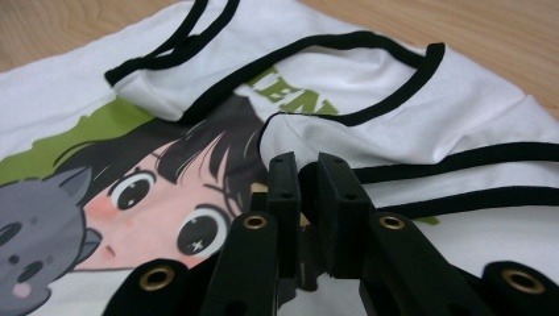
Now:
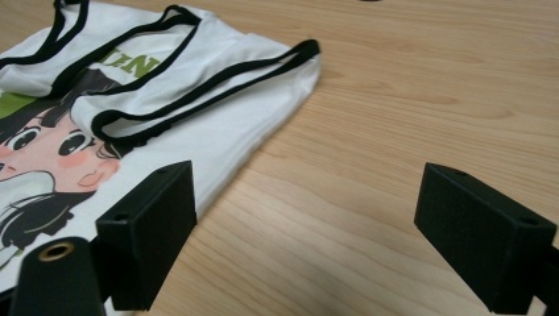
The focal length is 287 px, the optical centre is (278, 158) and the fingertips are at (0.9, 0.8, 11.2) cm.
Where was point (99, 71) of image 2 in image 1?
[247, 102]
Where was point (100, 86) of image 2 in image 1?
[245, 127]
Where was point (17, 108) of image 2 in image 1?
[133, 127]
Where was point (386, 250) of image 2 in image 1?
out of view
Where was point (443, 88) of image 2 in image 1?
out of view
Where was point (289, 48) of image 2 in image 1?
out of view
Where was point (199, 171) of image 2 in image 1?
out of view
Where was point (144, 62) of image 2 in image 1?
[314, 106]
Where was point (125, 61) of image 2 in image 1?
[285, 93]
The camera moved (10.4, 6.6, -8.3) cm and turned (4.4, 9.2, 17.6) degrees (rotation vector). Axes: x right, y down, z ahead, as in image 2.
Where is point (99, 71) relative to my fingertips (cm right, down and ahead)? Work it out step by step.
Match in image 1: (247, 102)
Lens distortion: small
Without the rotation = (247, 102) rotated by (-4.4, -9.2, -17.6) degrees = (188, 142)
Shift in x = 188 − 99 = 89 px
Pixels from centre = 188 − 278 = -90 px
Depth = (focal length × move right − pixels from centre × move ahead) / shift = (287 × 10.4 − (-90) × (-8.3)) / 89 = (2984.8 − 747) / 89 = 2237.8 / 89 = 25.1 cm
Right of the camera ≈ -15.8 cm
Down from the camera ≈ -7.7 cm
From the fingertips = (right, down, depth) − fingertips = (-15.8, -7.7, 25.1) − (0.9, 0.8, 11.2) = (-16.7, -8.5, 13.9) cm
If I closed now, would that point be between the fingertips? no
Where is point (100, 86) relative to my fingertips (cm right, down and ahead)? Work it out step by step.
Match in image 1: (245, 127)
Lens distortion: small
Without the rotation = (245, 127) rotated by (-4.4, -9.2, -17.6) degrees = (193, 167)
Shift in x = 193 − 100 = 93 px
Pixels from centre = 193 − 278 = -85 px
Depth = (focal length × move right − pixels from centre × move ahead) / shift = (287 × 10.4 − (-85) × (-8.3)) / 93 = (2984.8 − 705.5) / 93 = 2279.3 / 93 = 24.5 cm
Right of the camera ≈ -15.4 cm
Down from the camera ≈ -6.2 cm
From the fingertips = (right, down, depth) − fingertips = (-15.4, -6.2, 24.5) − (0.9, 0.8, 11.2) = (-16.3, -7.0, 13.3) cm
If I closed now, would that point be between the fingertips? no
